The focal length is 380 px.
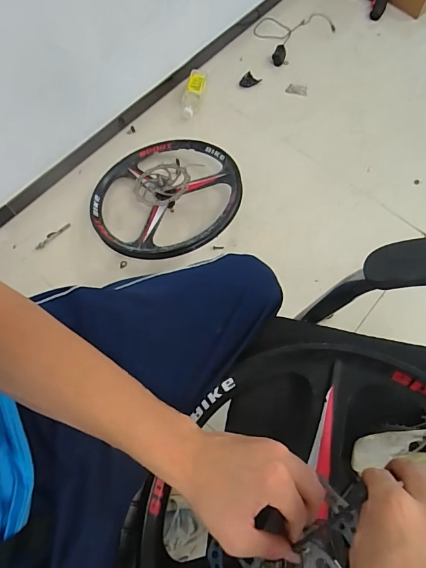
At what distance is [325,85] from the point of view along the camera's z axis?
134.8cm

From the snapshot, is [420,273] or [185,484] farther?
[420,273]

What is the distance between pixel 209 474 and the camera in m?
0.288

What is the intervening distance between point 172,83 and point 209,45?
0.755 ft

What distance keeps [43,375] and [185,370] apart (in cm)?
19.7

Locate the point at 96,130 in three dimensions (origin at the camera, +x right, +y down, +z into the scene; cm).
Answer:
(-34.2, -44.9, 118.0)

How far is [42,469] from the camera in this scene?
40.7cm

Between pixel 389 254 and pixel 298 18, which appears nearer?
pixel 389 254

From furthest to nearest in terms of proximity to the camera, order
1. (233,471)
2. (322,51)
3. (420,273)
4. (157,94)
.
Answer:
1. (322,51)
2. (157,94)
3. (420,273)
4. (233,471)

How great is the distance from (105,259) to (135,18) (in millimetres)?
683

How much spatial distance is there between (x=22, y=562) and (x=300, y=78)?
146.2 centimetres

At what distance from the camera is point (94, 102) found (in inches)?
44.02

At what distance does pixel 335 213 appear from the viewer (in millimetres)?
1072

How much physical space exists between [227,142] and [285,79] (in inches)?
14.23

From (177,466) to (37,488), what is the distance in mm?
206

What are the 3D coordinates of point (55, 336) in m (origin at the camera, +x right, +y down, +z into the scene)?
(-0.128, 0.044, 0.317)

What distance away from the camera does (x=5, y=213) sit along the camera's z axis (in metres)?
1.098

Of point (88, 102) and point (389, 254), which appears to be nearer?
point (389, 254)

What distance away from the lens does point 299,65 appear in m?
1.368

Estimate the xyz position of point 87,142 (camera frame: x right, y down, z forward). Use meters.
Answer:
(-0.372, -0.419, 1.192)

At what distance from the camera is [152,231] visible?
1.015 meters

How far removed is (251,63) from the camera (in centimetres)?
136.1

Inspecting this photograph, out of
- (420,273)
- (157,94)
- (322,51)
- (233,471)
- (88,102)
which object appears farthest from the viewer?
(322,51)
